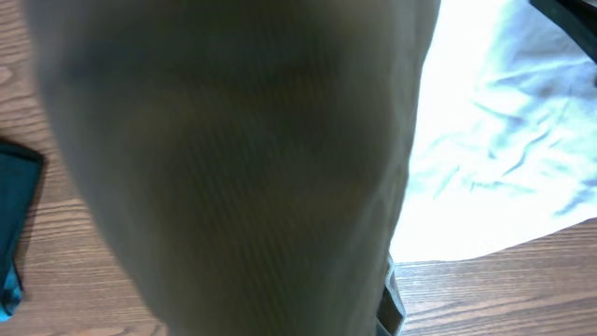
The spot at x=49, y=157 lies at roughly 27.1 centimeters from the camera.
The range offset of the spot at x=44, y=287 beyond the spot at x=450, y=73 is 11.1 centimeters.
Seen from the camera, the spot at x=470, y=139 lies at a depth of 23.8 centimeters.
Out of the spot at x=41, y=184 and the spot at x=535, y=152, closest to the camera is the spot at x=535, y=152.
The spot at x=520, y=140 lies at roughly 23.5 centimeters from the camera.
